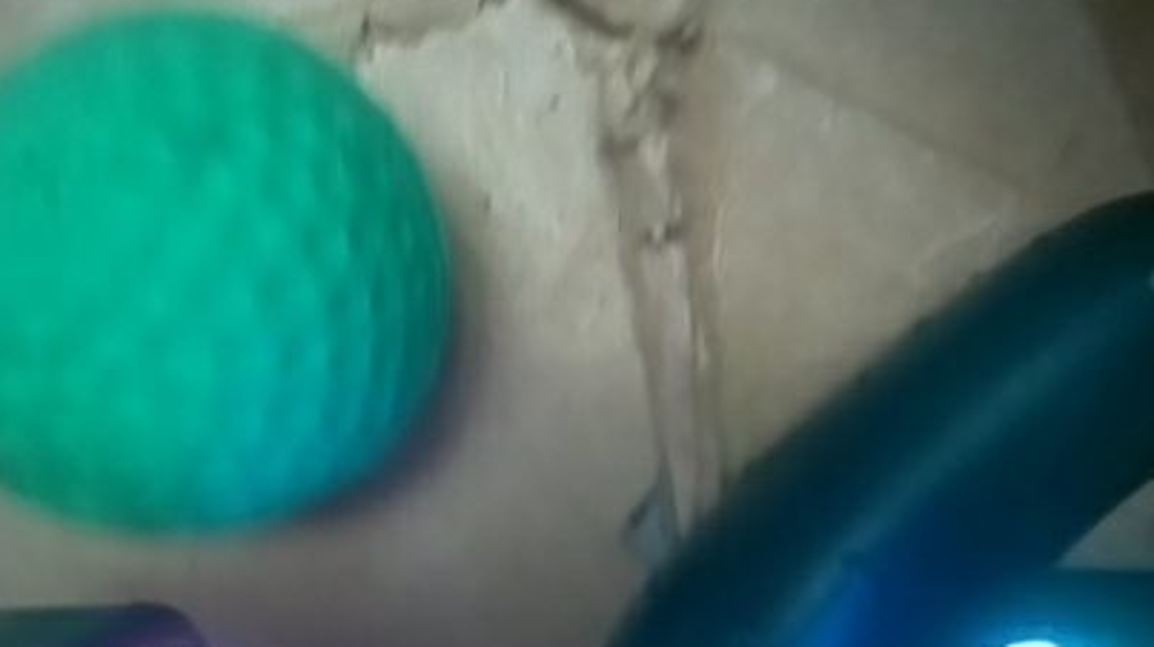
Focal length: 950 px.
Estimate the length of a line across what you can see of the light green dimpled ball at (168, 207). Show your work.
Actual span ≈ 3.7 cm
Opposite edges: (168, 10), (168, 531)
Apparent span = 531 - 10 = 521 px
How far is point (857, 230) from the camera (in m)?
0.09
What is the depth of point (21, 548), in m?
0.09
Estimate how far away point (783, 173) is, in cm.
9.2
